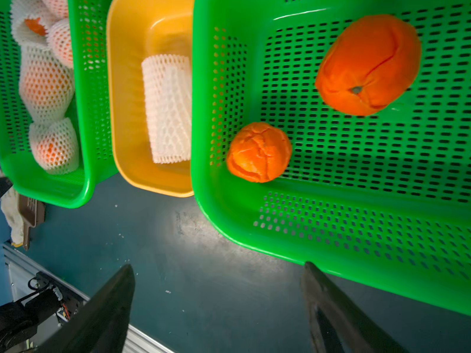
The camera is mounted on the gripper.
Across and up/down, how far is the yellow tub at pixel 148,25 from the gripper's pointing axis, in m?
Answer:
0.099 metres to the left and 0.130 metres up
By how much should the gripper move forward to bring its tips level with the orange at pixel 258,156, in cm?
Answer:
About 12.4 centimetres
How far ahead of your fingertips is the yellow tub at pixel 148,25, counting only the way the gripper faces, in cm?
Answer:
About 29.0 centimetres
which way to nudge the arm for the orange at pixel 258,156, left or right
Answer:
Right
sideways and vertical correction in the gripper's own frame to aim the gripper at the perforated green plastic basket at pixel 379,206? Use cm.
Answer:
18.1 centimetres to the right and 4.7 centimetres down
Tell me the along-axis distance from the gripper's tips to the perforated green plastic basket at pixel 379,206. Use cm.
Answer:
About 11.6 centimetres
